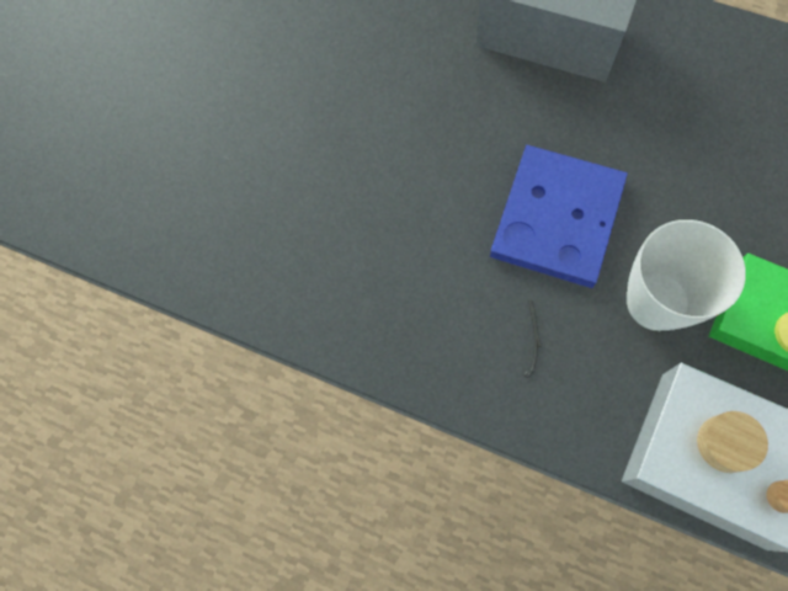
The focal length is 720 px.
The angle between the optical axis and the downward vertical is 18 degrees.
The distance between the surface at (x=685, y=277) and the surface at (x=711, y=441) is 0.156 m.
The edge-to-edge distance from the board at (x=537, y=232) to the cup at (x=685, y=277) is 0.027 m.
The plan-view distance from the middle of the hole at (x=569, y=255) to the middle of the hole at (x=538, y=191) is 0.067 m.
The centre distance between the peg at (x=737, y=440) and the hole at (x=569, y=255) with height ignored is 0.196 m.
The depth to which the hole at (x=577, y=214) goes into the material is 0.007 m.
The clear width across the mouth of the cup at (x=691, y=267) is 0.077 m.
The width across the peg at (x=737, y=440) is 0.044 m.
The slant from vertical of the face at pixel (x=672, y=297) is 90 degrees.
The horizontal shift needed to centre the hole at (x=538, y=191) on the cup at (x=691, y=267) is 0.143 m.
